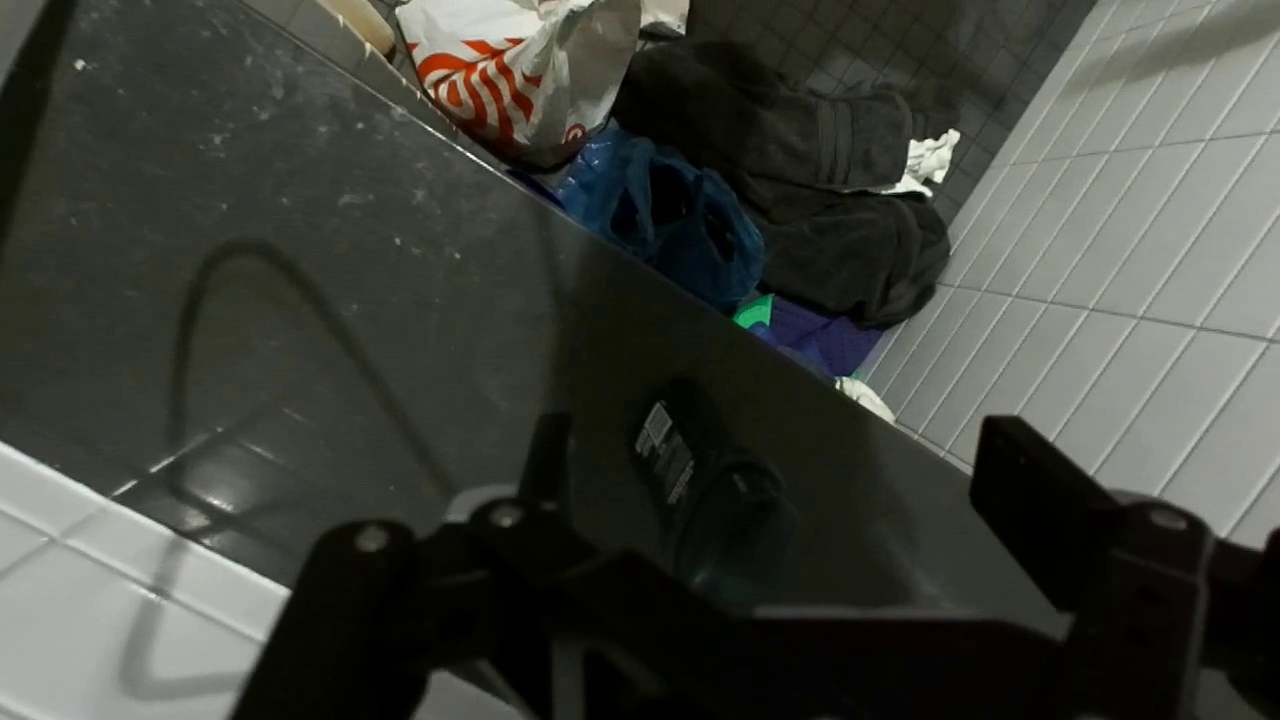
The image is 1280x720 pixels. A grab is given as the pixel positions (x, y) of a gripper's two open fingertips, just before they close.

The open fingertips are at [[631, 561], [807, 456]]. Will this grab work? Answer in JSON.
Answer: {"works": true}

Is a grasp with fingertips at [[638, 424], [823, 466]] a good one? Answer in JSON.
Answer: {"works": false, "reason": "slips"}

